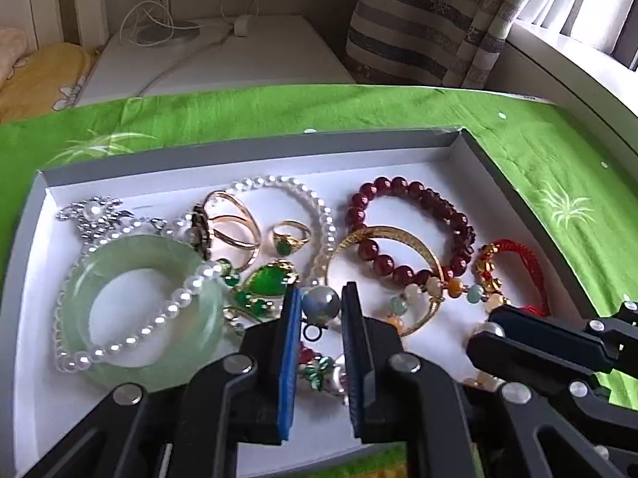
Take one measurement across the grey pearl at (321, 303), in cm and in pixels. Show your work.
True size ≈ 1.5 cm
Edges: (321, 285), (321, 328)
Apparent size = 328 - 285 = 43 px
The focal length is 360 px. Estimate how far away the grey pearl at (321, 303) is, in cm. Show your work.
Depth = focal length × true size / apparent size = 360 × 1.5 / 43 = 12.6 cm
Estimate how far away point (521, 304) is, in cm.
18.5
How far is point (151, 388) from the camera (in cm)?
11.8
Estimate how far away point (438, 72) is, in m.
0.66
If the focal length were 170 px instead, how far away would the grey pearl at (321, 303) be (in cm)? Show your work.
Depth = focal length × true size / apparent size = 170 × 1.5 / 43 = 5.9 cm
